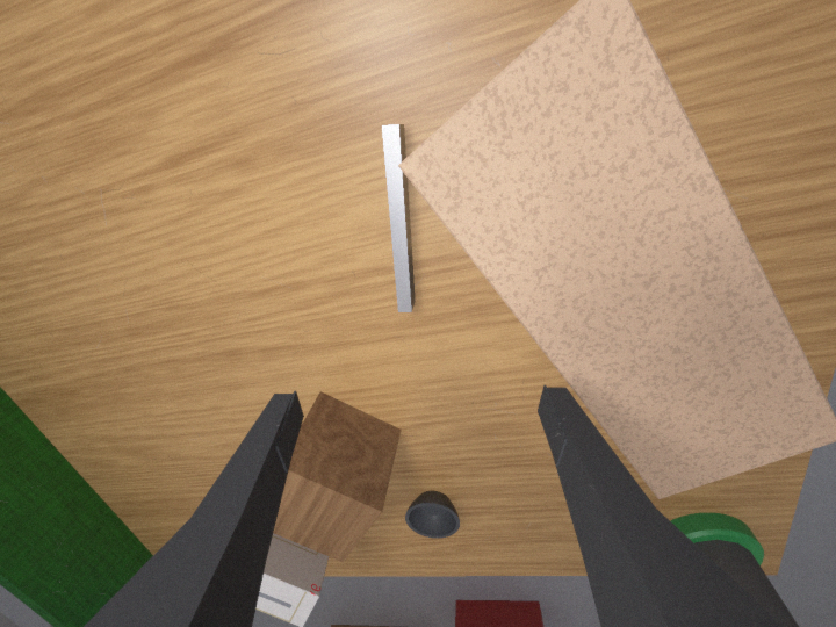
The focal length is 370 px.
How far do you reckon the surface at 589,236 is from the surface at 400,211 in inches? 5.7
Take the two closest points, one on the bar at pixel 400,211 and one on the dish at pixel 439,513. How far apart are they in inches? 8.4
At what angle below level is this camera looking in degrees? 62
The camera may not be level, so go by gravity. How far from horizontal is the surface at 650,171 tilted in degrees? 0
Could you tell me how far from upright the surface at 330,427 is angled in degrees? 0
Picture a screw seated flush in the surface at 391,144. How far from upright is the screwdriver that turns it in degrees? 0
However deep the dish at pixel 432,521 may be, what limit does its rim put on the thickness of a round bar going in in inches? 1.9
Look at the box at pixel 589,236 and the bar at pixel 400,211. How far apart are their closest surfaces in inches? 0.7
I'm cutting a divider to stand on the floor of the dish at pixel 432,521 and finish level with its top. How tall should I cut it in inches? 0.7
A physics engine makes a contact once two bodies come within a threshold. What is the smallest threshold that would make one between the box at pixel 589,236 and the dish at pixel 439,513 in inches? 8.2
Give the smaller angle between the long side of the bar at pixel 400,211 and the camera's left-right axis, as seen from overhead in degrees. 87
